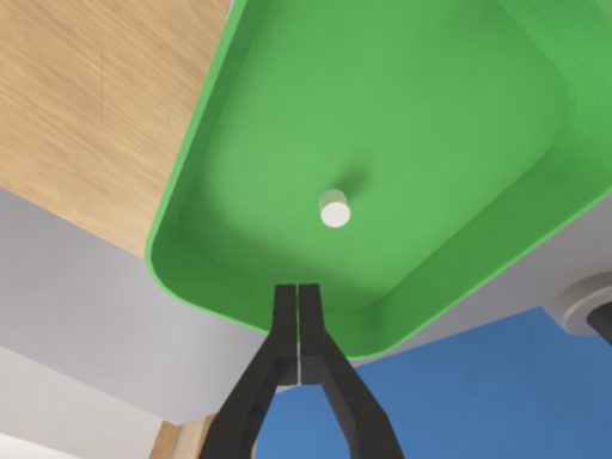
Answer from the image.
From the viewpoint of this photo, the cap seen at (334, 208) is 20.8 cm away.
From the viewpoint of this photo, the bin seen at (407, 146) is 20.6 cm away.
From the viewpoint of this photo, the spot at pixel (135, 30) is 16.6 cm away.
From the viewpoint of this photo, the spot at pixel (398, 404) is 54.2 cm away.
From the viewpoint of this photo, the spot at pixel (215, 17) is 16.3 cm away.
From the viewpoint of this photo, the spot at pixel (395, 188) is 22.5 cm away.
